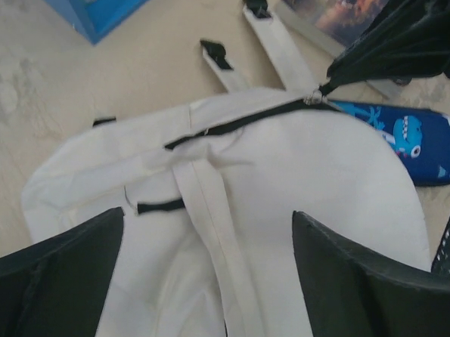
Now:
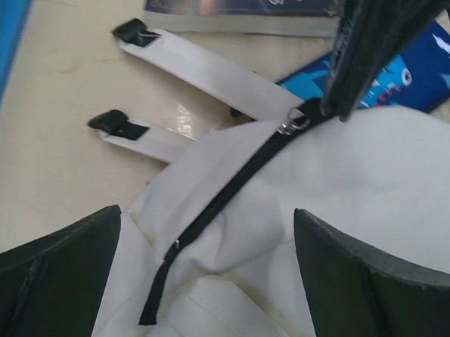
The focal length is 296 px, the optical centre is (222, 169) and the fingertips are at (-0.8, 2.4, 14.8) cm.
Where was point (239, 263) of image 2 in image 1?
[234, 162]
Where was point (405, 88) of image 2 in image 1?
[410, 158]
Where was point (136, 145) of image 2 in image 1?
[219, 72]
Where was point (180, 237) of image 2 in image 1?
[210, 129]
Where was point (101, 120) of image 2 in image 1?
[210, 44]
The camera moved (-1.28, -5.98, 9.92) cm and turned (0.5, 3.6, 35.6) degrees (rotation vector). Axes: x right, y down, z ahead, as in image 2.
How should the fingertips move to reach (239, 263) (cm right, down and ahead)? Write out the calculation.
Match in image 1: (234, 162)
Lens distortion: small
With the camera's turn undone = (234, 162) rotated by (-0.5, -3.6, -35.6) degrees = (211, 164)
Shift in y = 164 − 263 = -99 px
Pixels from centre = 164 − 169 = -5 px
Depth = (focal length × move down − pixels from centre × move ahead) ÷ shift = (296 × (-5.98) − (-5) × 9.92) ÷ (-99) = (-1770.08 − (-49.6)) ÷ (-99) = -1720.48 ÷ (-99) = 17.4 cm
Right of the camera = (x − centre x) × depth ÷ focal length = (239 − 222) × 17.4 ÷ 296 = 1.0 cm
Down from the camera = (y − centre y) × depth ÷ focal length = (263 − 169) × 17.4 ÷ 296 = 5.5 cm
From the fingertips = (right, down, depth) − fingertips = (1.0, 5.5, 17.4) − (-0.8, 2.4, 14.8) = (1.8, 3.1, 2.6) cm
Would closing now pinch that exact spot? no
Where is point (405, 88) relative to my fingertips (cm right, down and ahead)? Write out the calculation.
Match in image 1: (410, 158)
Lens distortion: small
With the camera's turn undone = (410, 158) rotated by (-0.5, -3.6, -35.6) degrees = (347, 63)
Shift in x = 347 − 405 = -58 px
Pixels from centre = 347 − 222 = 125 px
Depth = (focal length × move right − pixels from centre × move ahead) ÷ shift = (296 × (-1.28) − 125 × 9.92) ÷ (-58) = (-378.88 − 1240) ÷ (-58) = -1618.88 ÷ (-58) = 27.9 cm
Right of the camera ≈ 17.5 cm
Down from the camera ≈ -7.7 cm
From the fingertips = (right, down, depth) − fingertips = (17.5, -7.7, 27.9) − (-0.8, 2.4, 14.8) = (18.3, -10.1, 13.1) cm
Would closing now pinch that exact spot? no
